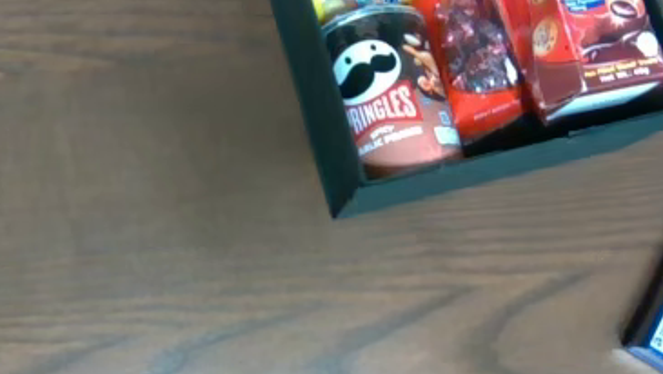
Input: How far off is the point at column 166, row 104 from whoever took this picture?
Output: 0.387 metres
Input: Estimate the distance from the camera to the point at column 625, row 280.
Output: 0.407 metres
Input: What distance separates the point at column 198, row 367 from the camera?
Output: 0.349 metres
Input: distance camera the point at column 647, row 300
Output: 0.405 metres
Input: Tell me the distance between the camera and the point at column 275, row 26.
Output: 0.414 metres
Input: Depth estimate for the point at column 616, row 15, please.
Output: 0.351 metres
Input: How far does the camera sit from the point at column 168, row 295?
Output: 0.357 metres
